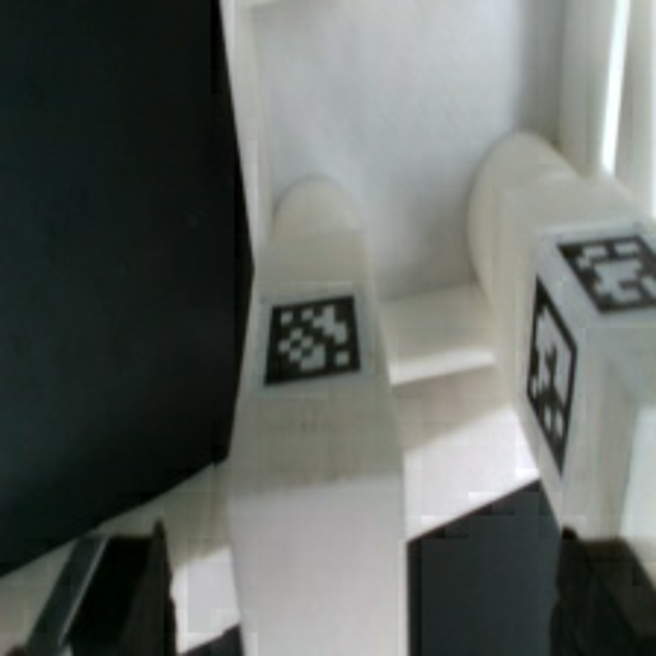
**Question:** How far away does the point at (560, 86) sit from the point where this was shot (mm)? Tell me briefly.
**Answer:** Around 144 millimeters.

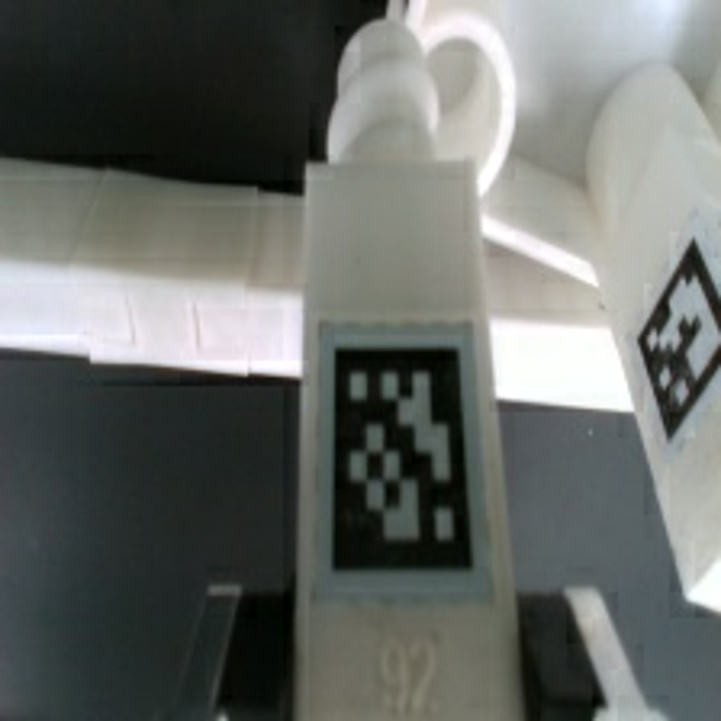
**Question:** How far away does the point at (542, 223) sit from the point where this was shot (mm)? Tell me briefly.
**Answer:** Around 152 millimeters.

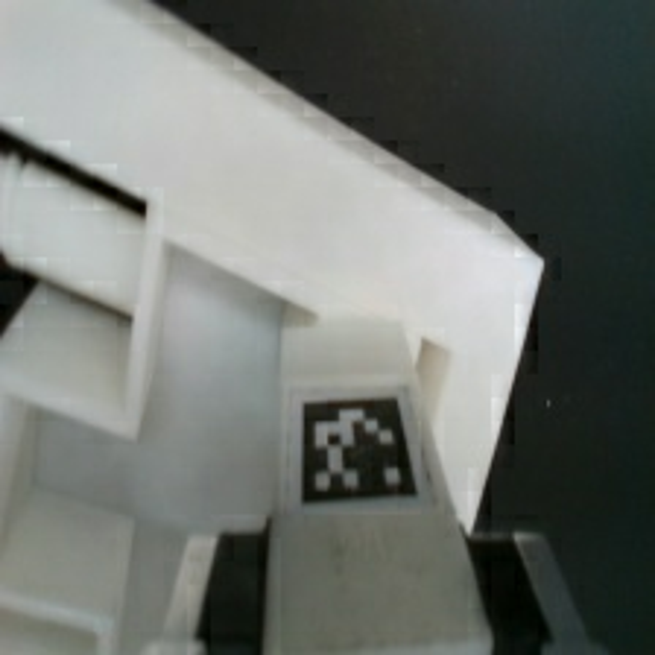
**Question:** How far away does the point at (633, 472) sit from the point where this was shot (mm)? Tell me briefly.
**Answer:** Around 188 millimeters.

